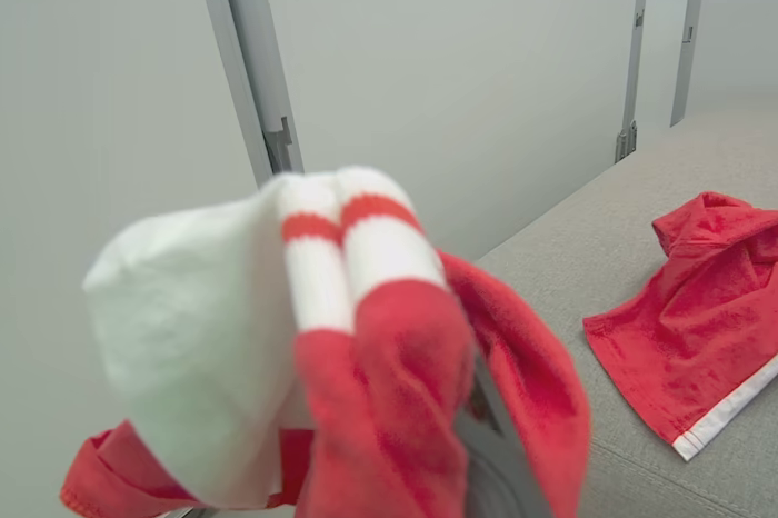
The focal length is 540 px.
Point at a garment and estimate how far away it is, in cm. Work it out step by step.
Pixel: (740, 302)
Edges: (666, 215), (772, 378)
Apparent size = sqrt((772 - 666)^2 + (378 - 215)^2) = 194 px
Physical size: about 15.7 cm
Depth = focal length * physical size / apparent size = 540 * 15.7 / 194 = 43.7 cm
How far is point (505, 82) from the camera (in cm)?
102.2
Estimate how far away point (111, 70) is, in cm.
51.5
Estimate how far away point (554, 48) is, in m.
1.114
